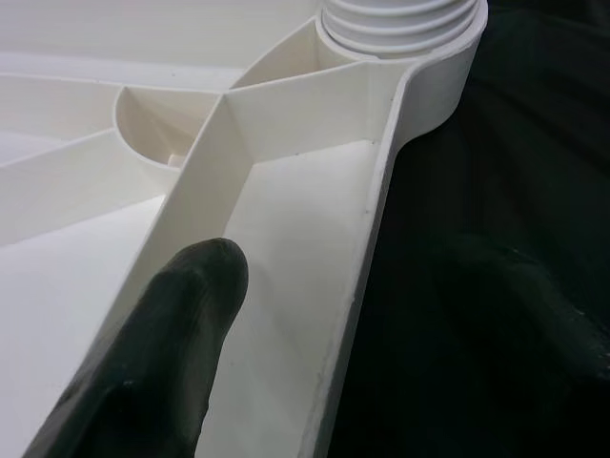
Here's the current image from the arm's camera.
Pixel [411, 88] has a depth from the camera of 0.127m.
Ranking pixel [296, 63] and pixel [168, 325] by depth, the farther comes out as pixel [296, 63].
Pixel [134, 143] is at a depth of 0.152m.
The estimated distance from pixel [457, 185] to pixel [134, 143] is 0.124m.
